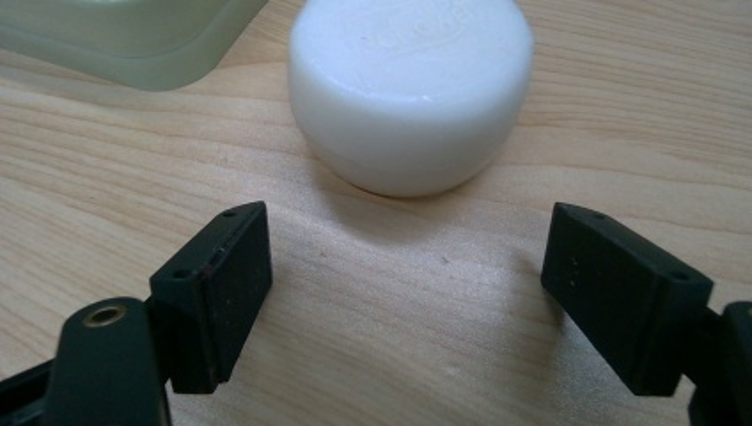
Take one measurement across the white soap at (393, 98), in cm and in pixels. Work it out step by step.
True size: about 5.9 cm
Edge pixels: (289, 98), (524, 98)
Apparent size = 524 - 289 = 235 px
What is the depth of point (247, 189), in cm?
11.8
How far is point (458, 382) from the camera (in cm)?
9.4
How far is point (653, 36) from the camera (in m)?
0.151
